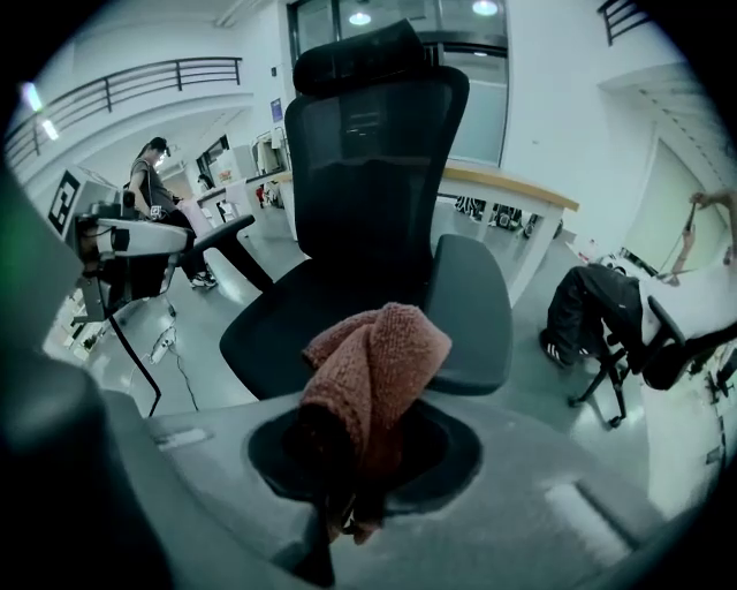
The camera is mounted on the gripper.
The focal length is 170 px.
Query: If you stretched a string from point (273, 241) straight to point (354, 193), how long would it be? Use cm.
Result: 184.5 cm
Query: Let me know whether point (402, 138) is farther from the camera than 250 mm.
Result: yep
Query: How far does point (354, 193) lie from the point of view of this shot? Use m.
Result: 0.421 m
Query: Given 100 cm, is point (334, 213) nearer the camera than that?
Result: yep
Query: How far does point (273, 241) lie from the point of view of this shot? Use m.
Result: 1.849 m
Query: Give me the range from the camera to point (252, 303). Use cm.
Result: 47.5 cm
